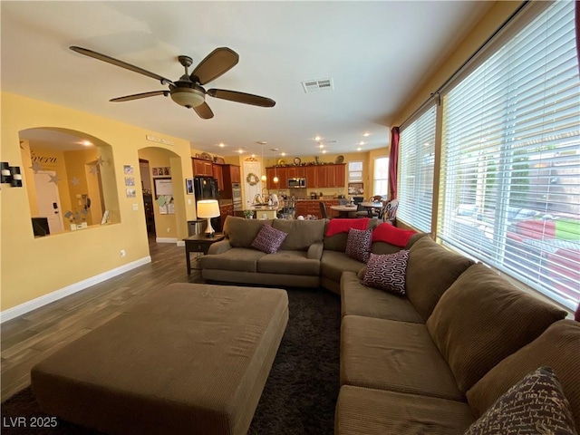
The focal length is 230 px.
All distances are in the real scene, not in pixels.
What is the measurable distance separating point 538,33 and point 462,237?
5.07 feet

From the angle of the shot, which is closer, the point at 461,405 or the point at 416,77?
the point at 461,405

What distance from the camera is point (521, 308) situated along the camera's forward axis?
3.53 feet

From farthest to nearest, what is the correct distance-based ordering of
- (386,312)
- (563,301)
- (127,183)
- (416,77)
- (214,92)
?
1. (127,183)
2. (416,77)
3. (214,92)
4. (386,312)
5. (563,301)

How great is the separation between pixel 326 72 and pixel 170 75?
5.59 ft

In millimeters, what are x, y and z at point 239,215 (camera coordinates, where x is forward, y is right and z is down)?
(7562, -1638, -74)

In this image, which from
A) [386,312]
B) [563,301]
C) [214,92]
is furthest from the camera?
[214,92]

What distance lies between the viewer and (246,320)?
1.76 metres

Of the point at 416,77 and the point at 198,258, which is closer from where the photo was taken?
the point at 416,77

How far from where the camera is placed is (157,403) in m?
1.13

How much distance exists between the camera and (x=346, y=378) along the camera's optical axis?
4.03 feet

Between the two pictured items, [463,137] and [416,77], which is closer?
[463,137]

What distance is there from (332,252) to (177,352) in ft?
8.11

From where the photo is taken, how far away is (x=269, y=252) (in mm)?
3576

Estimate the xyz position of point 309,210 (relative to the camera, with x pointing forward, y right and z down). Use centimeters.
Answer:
(931, 78, -27)

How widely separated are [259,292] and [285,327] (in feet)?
1.30

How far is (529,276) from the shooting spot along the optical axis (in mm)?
1423

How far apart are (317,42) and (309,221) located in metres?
2.41

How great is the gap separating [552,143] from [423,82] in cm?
208

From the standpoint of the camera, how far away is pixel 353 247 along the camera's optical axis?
124 inches

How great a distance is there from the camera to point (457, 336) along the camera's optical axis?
1256mm

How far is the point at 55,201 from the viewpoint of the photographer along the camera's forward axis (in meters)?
5.84

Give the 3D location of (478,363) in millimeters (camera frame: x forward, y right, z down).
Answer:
(1082, 880, 682)
